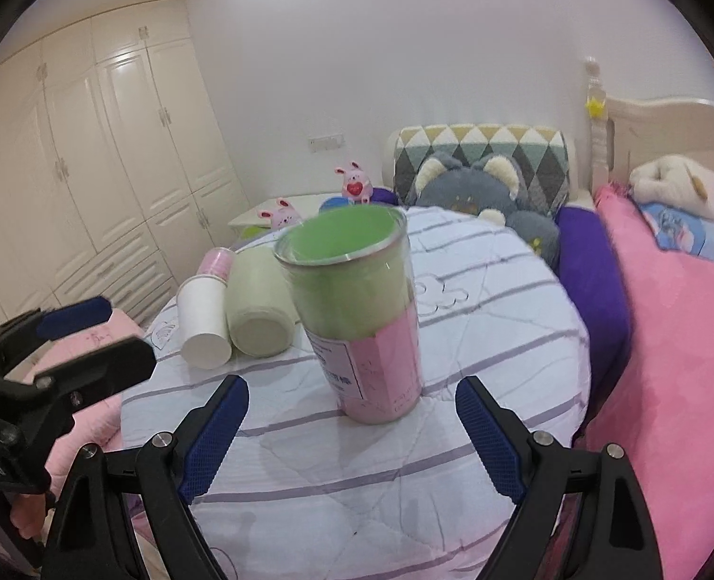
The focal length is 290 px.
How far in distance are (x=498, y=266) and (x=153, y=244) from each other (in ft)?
6.509

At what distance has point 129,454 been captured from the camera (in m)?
0.056

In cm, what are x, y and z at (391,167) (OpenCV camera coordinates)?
(13.8, -49.2, 109.4)

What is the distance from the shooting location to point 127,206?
4.475 feet

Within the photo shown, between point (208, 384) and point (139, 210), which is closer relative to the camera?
point (208, 384)

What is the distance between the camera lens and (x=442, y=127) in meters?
0.987

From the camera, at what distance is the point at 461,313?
257mm

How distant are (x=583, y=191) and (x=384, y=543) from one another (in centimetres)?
118.3

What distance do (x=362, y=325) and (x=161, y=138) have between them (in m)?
2.107

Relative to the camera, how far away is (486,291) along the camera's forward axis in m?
0.272

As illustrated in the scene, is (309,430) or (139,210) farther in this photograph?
(139,210)

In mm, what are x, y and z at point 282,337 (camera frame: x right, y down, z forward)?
(-68, 43, 258)

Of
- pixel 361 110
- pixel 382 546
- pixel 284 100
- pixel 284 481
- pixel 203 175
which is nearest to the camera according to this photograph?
pixel 382 546

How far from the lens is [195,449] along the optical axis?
0.064 metres

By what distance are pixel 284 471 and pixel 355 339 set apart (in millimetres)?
111

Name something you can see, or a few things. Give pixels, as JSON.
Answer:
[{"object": "clear tube", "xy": [356, 318]}]

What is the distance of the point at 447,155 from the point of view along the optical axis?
2.919ft

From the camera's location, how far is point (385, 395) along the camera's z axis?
0.167 metres
